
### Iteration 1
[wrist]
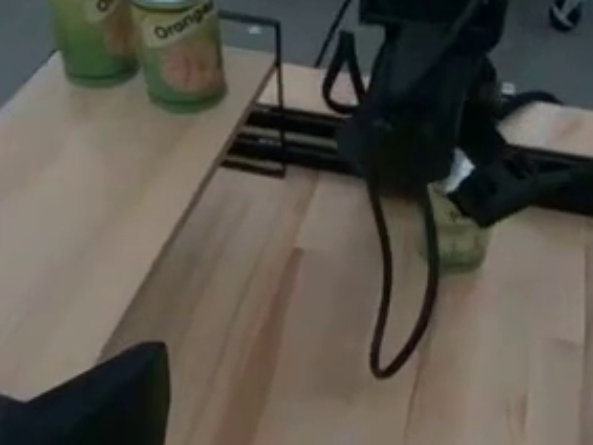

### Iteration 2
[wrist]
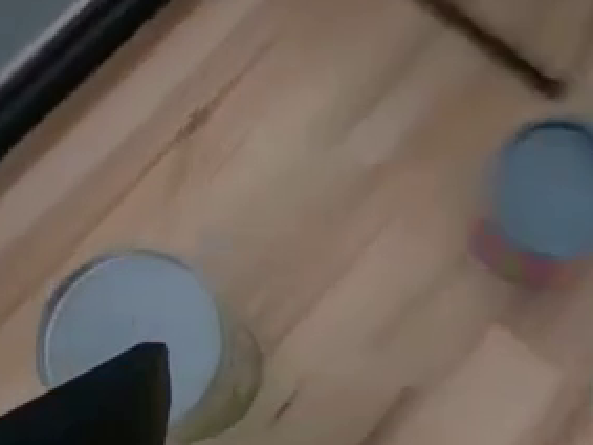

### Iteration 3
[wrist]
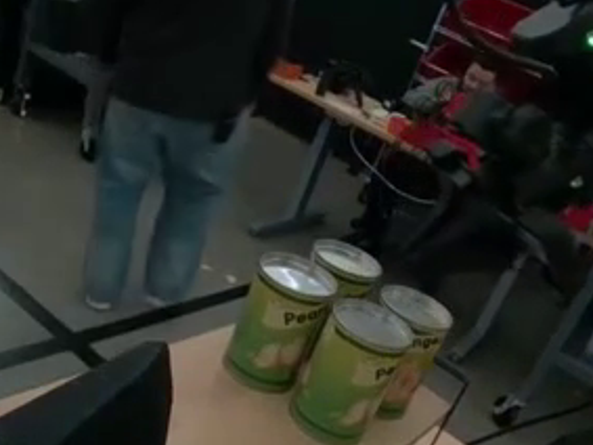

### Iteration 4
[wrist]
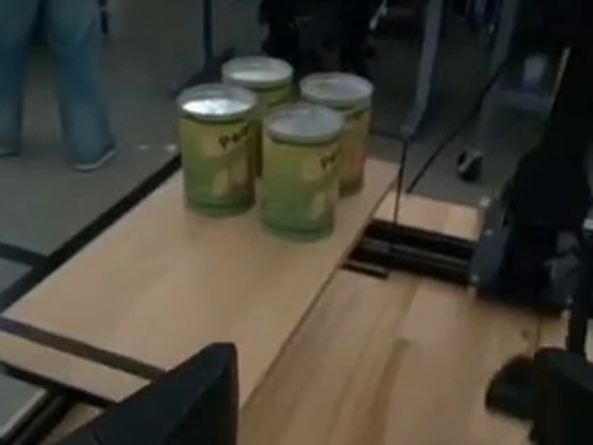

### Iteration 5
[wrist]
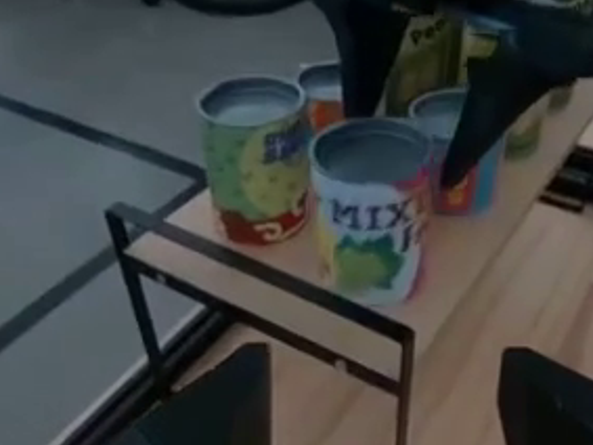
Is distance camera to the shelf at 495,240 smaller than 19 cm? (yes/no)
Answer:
no
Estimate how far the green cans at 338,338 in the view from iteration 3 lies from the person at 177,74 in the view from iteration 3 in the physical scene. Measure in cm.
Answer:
157
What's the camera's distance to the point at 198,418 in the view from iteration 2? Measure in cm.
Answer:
26
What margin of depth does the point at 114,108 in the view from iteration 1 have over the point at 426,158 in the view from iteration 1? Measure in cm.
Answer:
17
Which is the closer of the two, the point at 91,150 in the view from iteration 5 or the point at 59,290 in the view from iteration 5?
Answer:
point at 59,290 in the view from iteration 5
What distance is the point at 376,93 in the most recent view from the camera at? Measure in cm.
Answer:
38
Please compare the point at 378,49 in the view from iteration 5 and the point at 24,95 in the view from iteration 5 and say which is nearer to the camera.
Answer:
point at 378,49 in the view from iteration 5
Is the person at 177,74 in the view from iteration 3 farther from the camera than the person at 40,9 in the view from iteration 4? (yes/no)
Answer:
no
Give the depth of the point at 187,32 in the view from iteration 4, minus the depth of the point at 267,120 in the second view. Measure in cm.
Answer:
402
